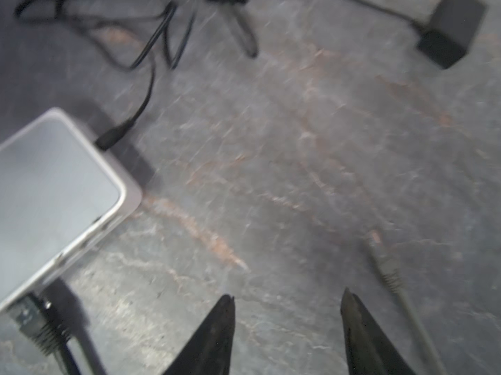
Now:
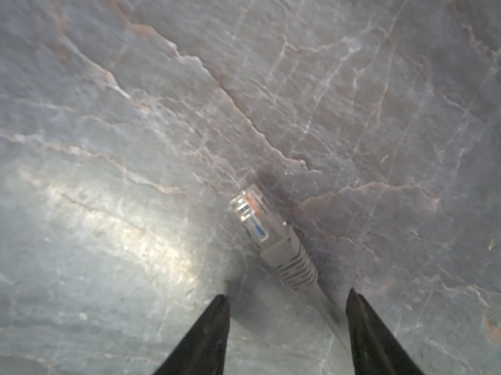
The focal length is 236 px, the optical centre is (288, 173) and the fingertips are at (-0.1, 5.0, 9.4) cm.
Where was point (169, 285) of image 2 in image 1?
[324, 285]
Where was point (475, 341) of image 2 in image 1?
[500, 360]
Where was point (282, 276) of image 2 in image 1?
[387, 281]
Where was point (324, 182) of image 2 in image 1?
[403, 235]
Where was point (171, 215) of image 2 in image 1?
[330, 243]
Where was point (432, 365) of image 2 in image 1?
out of view
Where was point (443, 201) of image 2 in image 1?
[463, 254]
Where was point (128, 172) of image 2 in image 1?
[315, 219]
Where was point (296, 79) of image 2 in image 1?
[390, 186]
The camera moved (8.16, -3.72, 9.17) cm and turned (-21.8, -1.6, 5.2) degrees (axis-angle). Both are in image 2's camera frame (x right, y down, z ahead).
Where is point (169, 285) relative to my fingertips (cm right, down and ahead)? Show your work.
In image 1: (324, 285)
Lens distortion: small
With the camera's turn undone = (324, 285) rotated by (21.8, 1.6, -5.2) degrees = (332, 185)
Disparity in x = 332 - 169 = 163 px
Pixels from centre = 332 - 288 = 44 px
Depth = (focal length · move right - pixels from centre · move ahead) / disparity = (236 · 8.16 - 44 · 9.17) / 163 = (1925.76 - 403.48) / 163 = 1522.28 / 163 = 9.3 cm
Right of the camera ≈ -4.7 cm
Down from the camera ≈ 4.2 cm
Offset = (right, down, depth) - fingertips = (-4.7, 4.2, 9.3) - (-0.1, 5.0, 9.4) = (-4.6, -0.8, -0.1) cm
Is that point where the fingertips would close? maybe
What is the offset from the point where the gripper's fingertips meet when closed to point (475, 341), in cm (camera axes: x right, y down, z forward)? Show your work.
In image 1: (500, 360)
Lens distortion: small
With the camera's turn undone = (500, 360) rotated by (21.8, 1.6, -5.2) degrees = (484, 230)
Disparity in y = 230 - 341 = -111 px
Pixels from centre = 230 - 173 = 57 px
Depth = (focal length · move down - pixels from centre · move ahead) / disparity = (236 · (-3.72) - 57 · 9.17) / (-111) = (-877.92 - 522.69) / (-111) = -1400.61 / (-111) = 12.6 cm
Right of the camera ≈ 10.0 cm
Down from the camera ≈ 8.5 cm
Offset = (right, down, depth) - fingertips = (10.0, 8.5, 12.6) - (-0.1, 5.0, 9.4) = (10.1, 3.5, 3.2) cm
Is that point where the fingertips would close? no
